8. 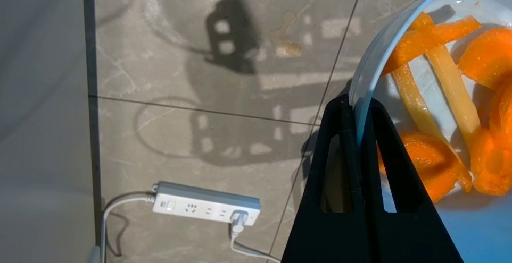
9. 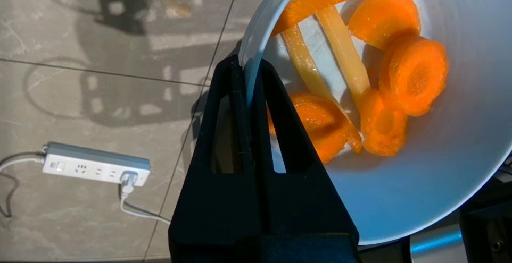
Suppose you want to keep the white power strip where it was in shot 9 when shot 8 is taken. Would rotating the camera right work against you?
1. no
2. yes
1. no
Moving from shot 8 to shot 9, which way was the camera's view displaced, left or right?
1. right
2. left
1. right
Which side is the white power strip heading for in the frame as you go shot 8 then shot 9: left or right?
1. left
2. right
1. left
